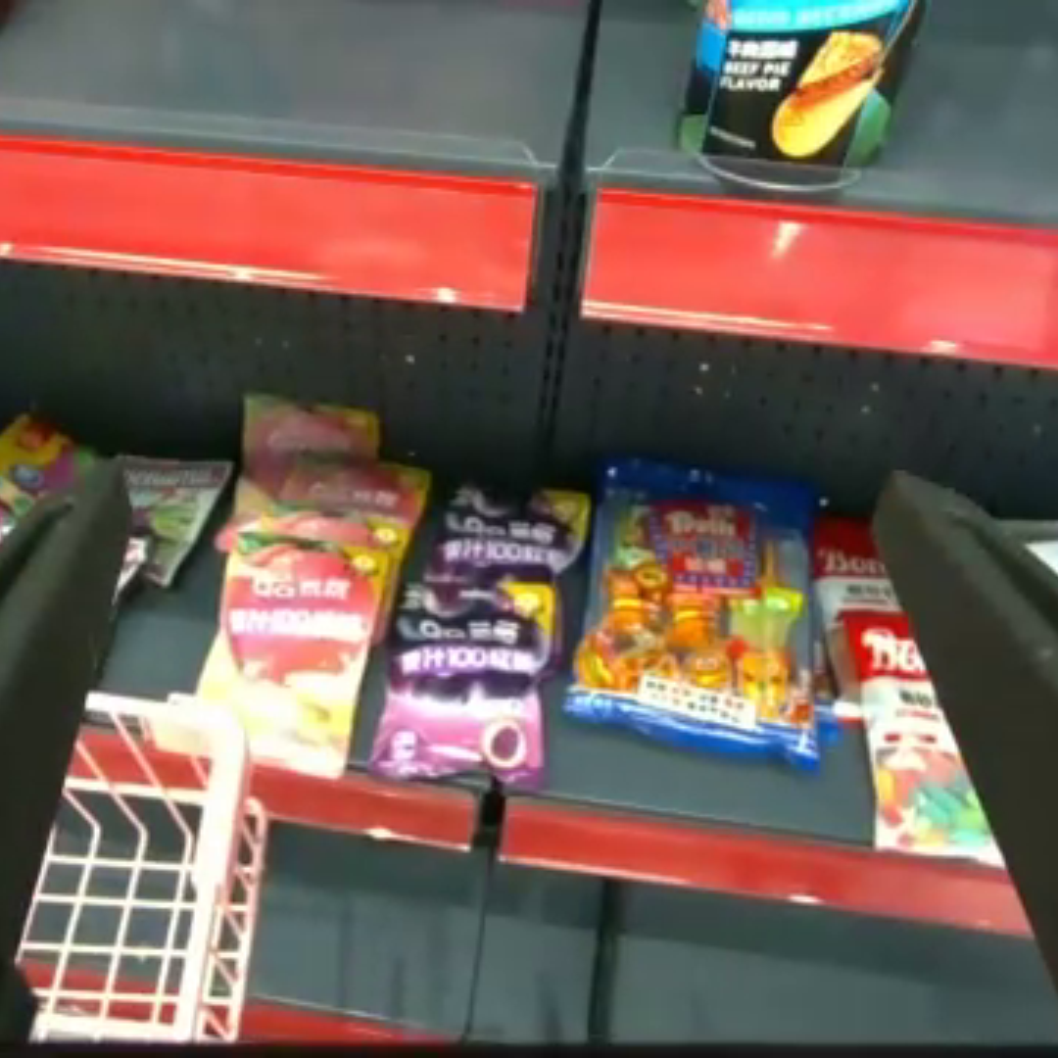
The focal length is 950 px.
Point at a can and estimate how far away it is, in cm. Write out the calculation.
Pixel: (800, 60)
Opposite edges: (689, 94), (894, 94)
Size in pixels = 894 - 689 = 205 px
Real size ≈ 5.9 cm
Depth = focal length × real size / size in pixels = 950 × 5.9 / 205 = 27.3 cm
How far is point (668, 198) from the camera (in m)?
0.29
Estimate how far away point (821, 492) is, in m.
0.75
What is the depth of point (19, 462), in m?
0.76
